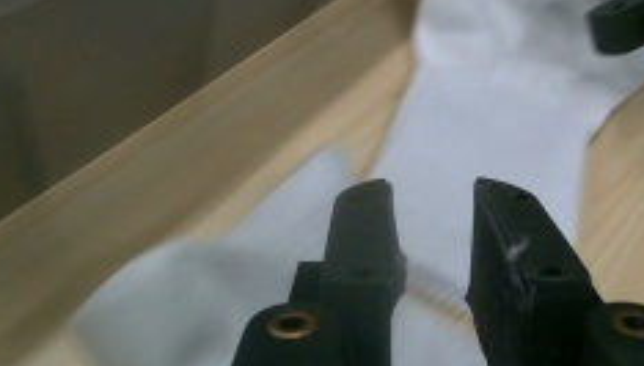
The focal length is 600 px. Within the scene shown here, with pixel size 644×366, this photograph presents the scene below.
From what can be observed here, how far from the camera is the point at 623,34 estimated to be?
0.711 feet

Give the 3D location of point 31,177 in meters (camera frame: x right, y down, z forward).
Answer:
(-0.073, -0.001, 0.157)

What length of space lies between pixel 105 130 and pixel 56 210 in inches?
0.98

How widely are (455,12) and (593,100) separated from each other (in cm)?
6.7

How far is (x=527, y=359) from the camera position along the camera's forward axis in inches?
2.56

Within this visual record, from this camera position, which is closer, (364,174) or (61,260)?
(61,260)

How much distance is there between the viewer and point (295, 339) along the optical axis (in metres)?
0.069

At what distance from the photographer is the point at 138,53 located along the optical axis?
0.513 feet

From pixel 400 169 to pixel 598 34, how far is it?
0.097 m

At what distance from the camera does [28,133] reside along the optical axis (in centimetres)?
14.4

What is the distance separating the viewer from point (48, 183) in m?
0.166

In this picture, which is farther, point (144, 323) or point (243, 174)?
point (243, 174)

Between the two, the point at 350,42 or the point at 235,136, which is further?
the point at 350,42

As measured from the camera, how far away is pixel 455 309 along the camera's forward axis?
6.89 inches

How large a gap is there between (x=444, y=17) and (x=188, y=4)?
0.396ft

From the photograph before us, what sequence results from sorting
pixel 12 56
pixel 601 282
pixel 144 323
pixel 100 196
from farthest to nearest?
1. pixel 601 282
2. pixel 100 196
3. pixel 144 323
4. pixel 12 56

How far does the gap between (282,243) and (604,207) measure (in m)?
0.122

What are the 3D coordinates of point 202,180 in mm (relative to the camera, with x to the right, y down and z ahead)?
(-35, -1, 182)

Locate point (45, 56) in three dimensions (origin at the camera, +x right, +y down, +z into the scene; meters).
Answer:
(-0.057, -0.026, 0.130)

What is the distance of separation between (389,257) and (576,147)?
6.68 inches

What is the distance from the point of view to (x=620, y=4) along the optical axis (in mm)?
215

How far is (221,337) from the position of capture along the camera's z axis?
14.9cm

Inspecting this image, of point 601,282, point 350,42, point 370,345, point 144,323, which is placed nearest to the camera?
point 370,345
